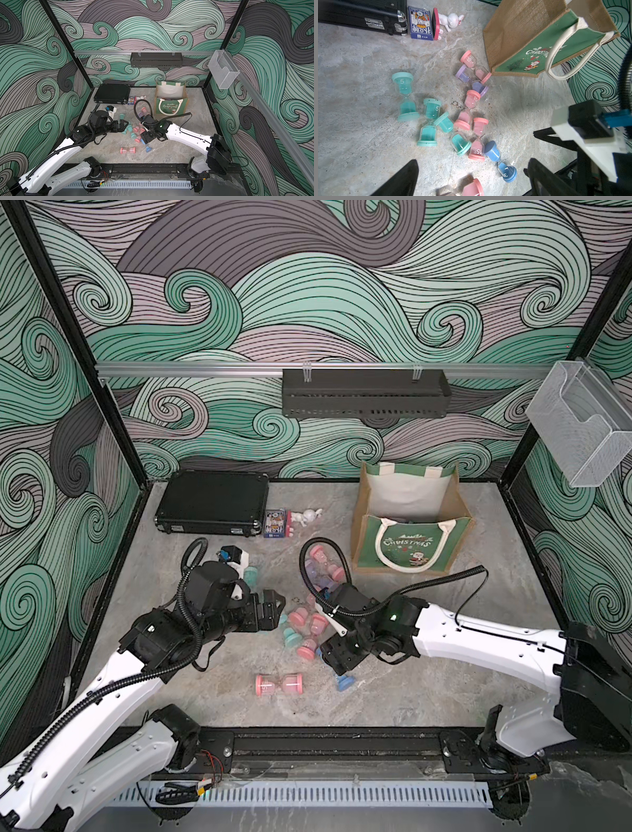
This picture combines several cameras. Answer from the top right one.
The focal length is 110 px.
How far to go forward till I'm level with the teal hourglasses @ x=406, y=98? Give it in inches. 6.6 inches along the approach axis.
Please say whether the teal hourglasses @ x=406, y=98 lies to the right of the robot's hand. no
